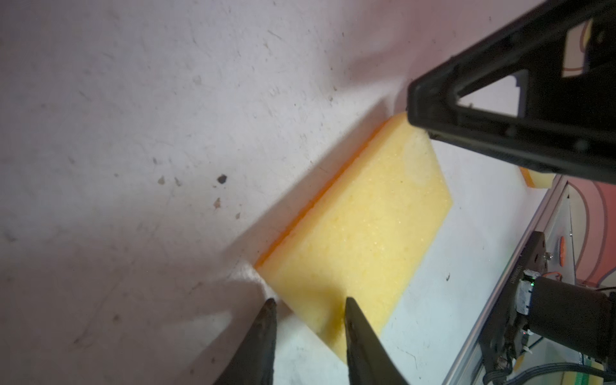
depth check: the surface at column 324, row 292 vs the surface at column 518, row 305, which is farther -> surface at column 518, row 305
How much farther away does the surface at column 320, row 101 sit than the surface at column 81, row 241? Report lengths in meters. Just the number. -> 0.041
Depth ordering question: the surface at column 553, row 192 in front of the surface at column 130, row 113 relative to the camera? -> No.
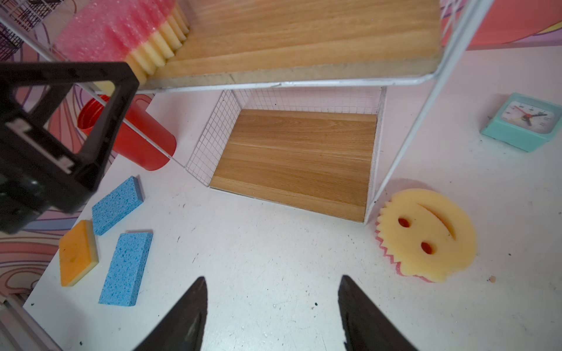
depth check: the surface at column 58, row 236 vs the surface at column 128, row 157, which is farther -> surface at column 58, row 236
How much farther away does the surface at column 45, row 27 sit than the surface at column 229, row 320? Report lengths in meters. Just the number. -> 0.147
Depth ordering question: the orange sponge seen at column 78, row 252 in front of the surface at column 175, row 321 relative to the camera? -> No.
